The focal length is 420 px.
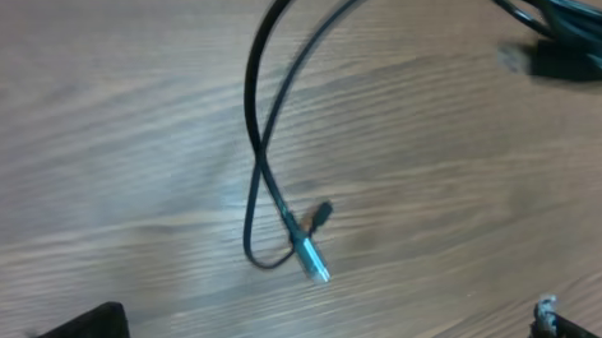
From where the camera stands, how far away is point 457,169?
0.440m

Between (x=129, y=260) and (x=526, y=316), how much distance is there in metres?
0.409

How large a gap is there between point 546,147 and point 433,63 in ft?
0.578

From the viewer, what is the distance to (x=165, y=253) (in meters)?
0.356

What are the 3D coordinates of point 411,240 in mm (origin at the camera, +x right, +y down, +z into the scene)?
(113, 73, 414)

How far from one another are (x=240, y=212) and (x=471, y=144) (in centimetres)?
26.2

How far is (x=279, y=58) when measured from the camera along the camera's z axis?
0.409 metres

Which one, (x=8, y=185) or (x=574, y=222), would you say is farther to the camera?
(x=574, y=222)

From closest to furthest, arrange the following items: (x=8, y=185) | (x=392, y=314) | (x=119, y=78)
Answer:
(x=8, y=185)
(x=119, y=78)
(x=392, y=314)

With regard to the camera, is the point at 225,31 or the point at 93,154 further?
the point at 225,31

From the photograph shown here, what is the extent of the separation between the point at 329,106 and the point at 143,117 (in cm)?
17.1

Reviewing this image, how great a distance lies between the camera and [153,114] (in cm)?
37.2

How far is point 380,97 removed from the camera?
16.90 inches

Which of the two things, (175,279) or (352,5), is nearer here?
(175,279)

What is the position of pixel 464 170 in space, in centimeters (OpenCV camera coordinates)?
(18.0, 0.1, 44.2)

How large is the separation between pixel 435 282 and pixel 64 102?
14.85 inches

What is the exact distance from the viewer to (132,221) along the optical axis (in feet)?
1.161

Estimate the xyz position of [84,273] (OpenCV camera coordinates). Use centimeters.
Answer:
(-17.1, 8.3, 34.0)

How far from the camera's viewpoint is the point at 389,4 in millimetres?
450

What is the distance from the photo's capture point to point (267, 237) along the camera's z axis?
378 mm

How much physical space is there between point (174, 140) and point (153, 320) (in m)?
0.152

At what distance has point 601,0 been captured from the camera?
1.762 feet

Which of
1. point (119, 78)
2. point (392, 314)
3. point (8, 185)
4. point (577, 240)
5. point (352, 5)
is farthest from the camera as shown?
point (577, 240)
